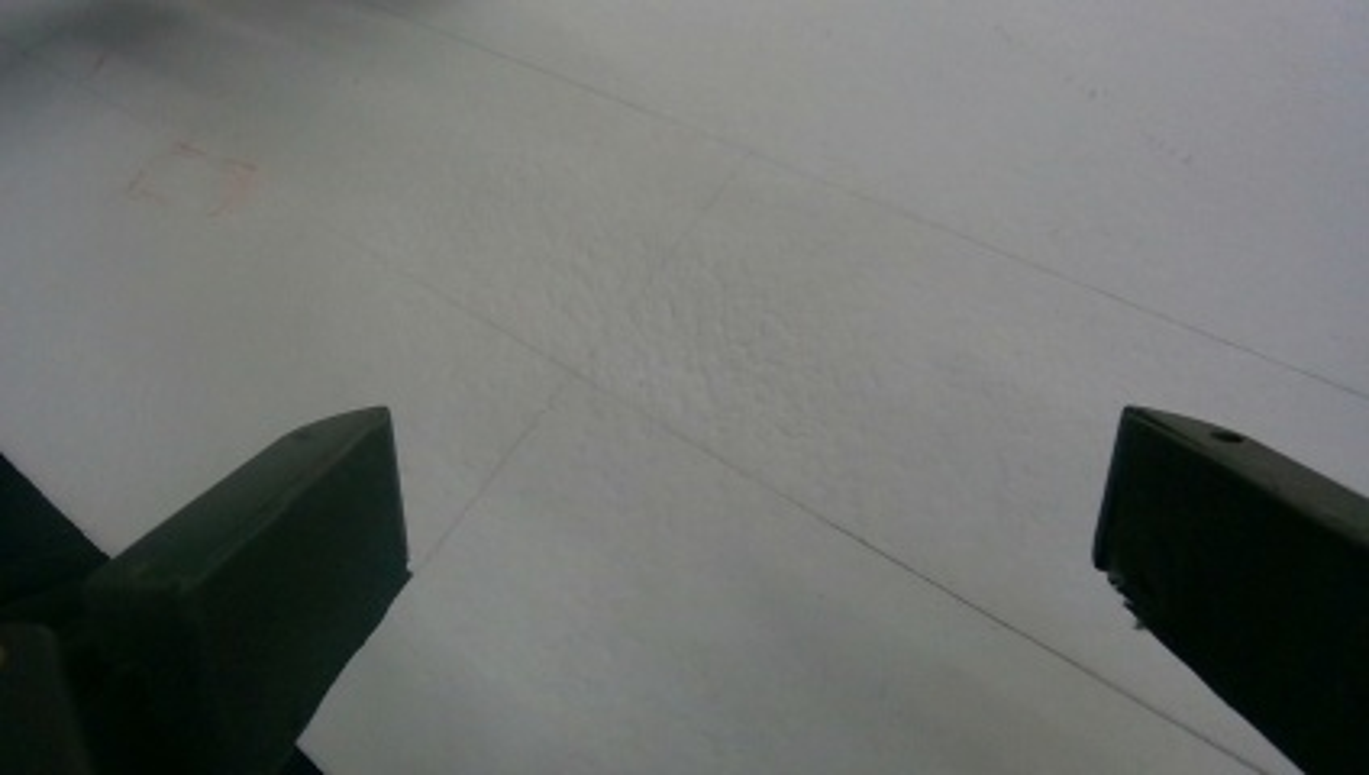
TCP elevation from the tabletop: 6.6 cm
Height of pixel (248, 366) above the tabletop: 0.0 cm
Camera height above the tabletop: 17.0 cm
